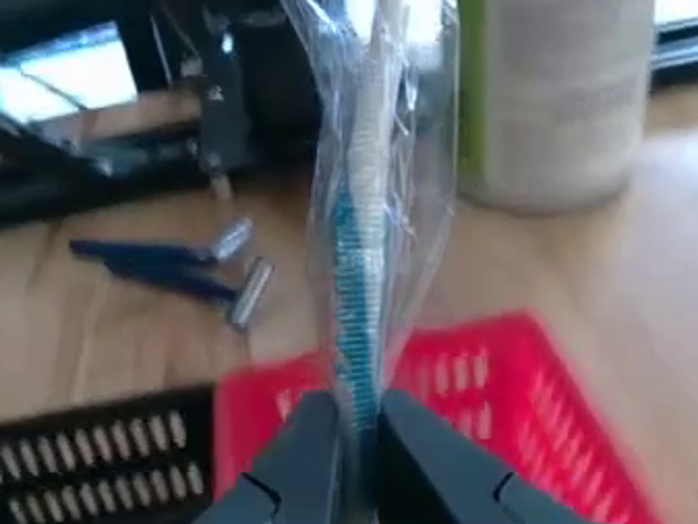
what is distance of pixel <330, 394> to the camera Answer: About 10.0 centimeters.
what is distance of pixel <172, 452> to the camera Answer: About 23.8 centimeters.
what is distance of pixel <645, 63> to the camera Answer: About 34.9 centimeters.
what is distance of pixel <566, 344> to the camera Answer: About 30.2 centimeters.
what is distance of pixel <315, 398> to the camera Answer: About 9.8 centimeters.
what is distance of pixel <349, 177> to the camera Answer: About 10.0 centimeters.
